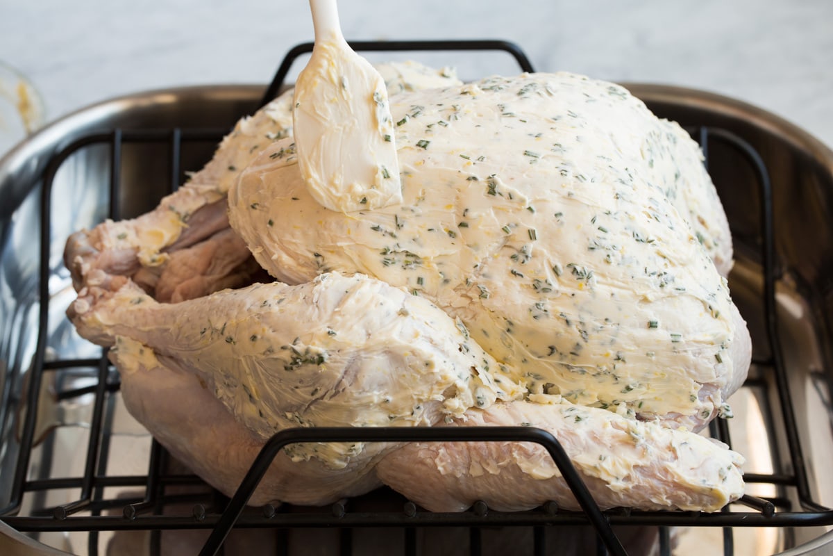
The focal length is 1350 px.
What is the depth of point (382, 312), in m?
0.71
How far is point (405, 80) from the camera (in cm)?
87.1
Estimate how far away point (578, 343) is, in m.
0.72
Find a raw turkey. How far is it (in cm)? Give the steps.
Pixel: (440, 305)
Edge pixels: (70, 310), (729, 300)
Size in pixels = sqrt((729 - 70)^2 + (310 - 300)^2) = 659 px
Real size: about 36.0 cm
Depth = focal length * real size / size in pixels = 1350 * 36.0 / 659 = 73.7 cm
